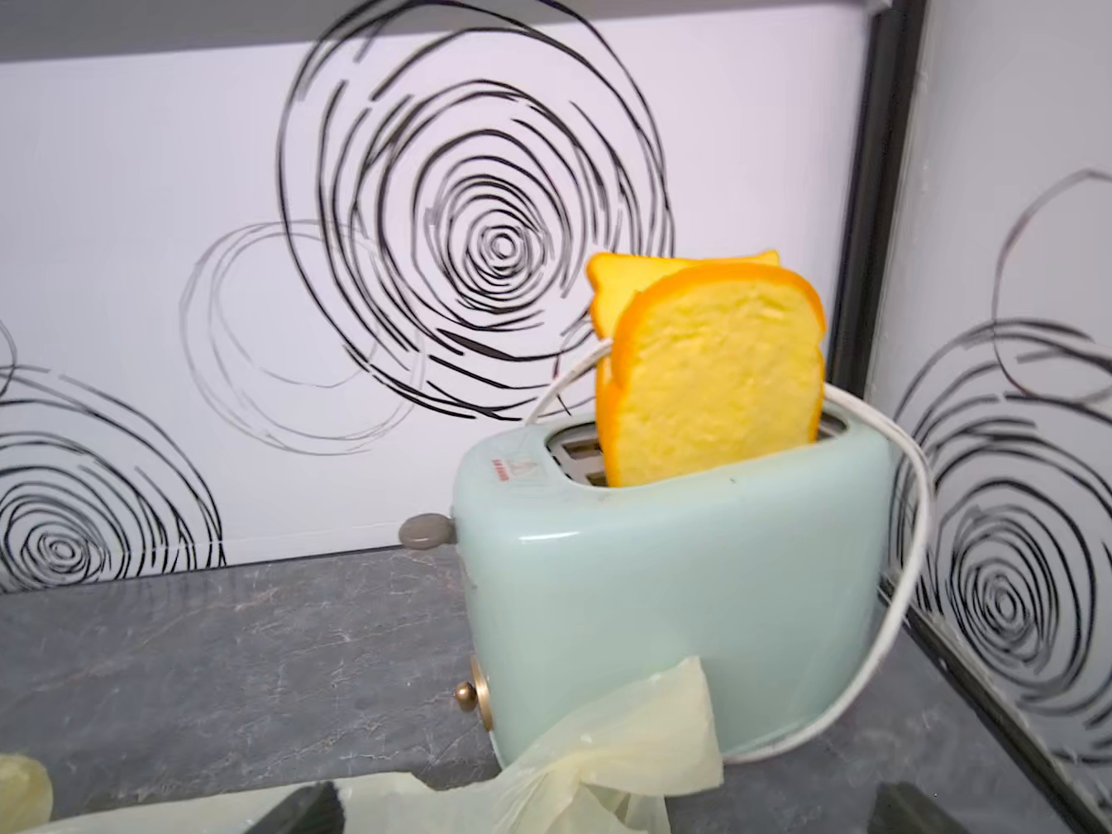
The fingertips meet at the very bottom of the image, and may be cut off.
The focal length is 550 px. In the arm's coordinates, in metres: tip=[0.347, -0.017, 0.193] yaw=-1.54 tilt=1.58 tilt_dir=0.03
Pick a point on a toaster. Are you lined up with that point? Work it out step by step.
Toaster: pixel (725, 566)
Spot straight below the gripper: below the image
Gap right in the image ~ 0.044 m
Gap up in the image ~ 0.144 m
Image right, in the arm's axes = (cos(yaw), sin(yaw)) = (cos(-1.54), sin(-1.54)) = (0.031, -1.000)
Image up, in the arm's axes = (-sin(yaw), cos(yaw)) = (1.000, 0.031)
Move = gap right * image right + gap up * image up = 0.044 * (0.031, -1.000) + 0.144 * (1.000, 0.031) = (0.145, -0.040) m
Target = tip + move = (0.347, -0.017) + (0.145, -0.040) = (0.492, -0.057) m
Distance to move = sqrt(0.145**2 + (-0.040)**2) = 0.150 m
Lined up (within 0.02 m)? 0.150 >= 0.02, so no
